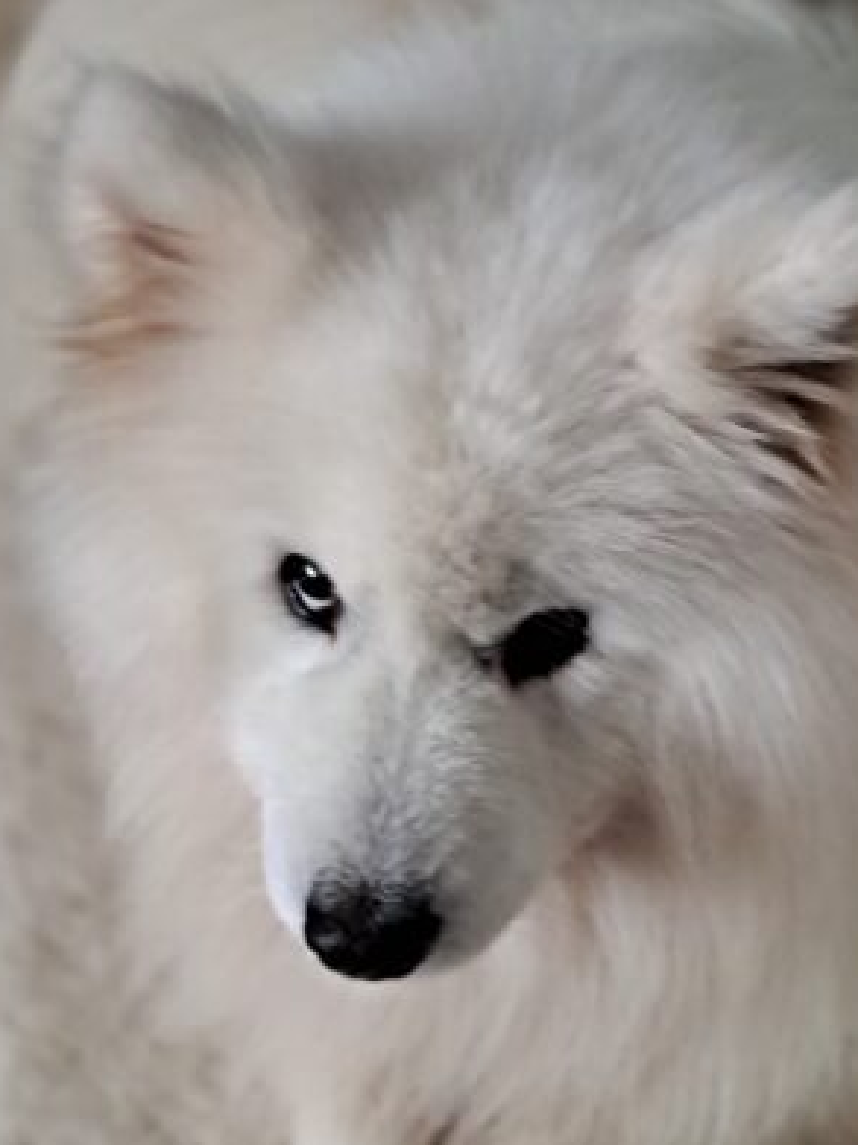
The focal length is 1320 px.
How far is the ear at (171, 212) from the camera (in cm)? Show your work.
Edge pixels: (121, 68), (121, 359)
Physical span ≈ 9.7 cm
Span in pixels = 359 - 68 = 291 px
Distance from the camera = focal length * physical span / span in pixels = 1320 * 9.7 / 291 = 44.0 cm
